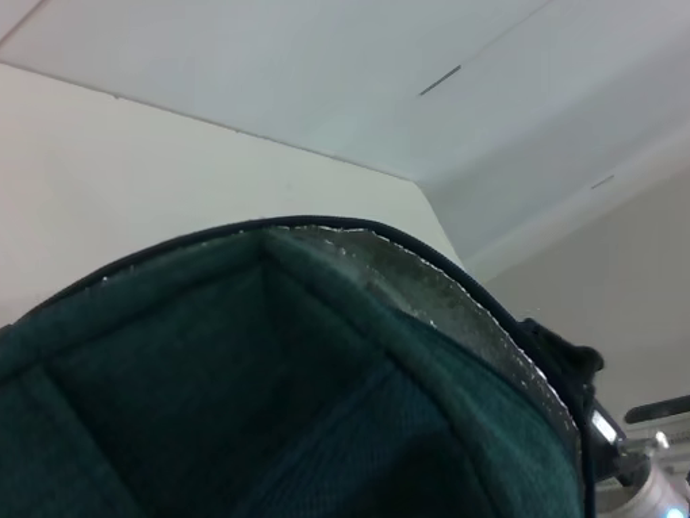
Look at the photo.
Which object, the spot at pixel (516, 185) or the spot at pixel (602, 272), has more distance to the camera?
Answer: spot at pixel (602, 272)
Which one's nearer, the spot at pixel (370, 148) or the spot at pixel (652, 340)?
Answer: spot at pixel (370, 148)
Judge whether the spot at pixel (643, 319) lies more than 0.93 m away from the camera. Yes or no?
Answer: Yes
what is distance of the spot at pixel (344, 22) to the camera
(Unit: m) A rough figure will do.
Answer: 0.55
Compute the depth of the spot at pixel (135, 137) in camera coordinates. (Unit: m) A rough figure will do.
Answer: 0.51
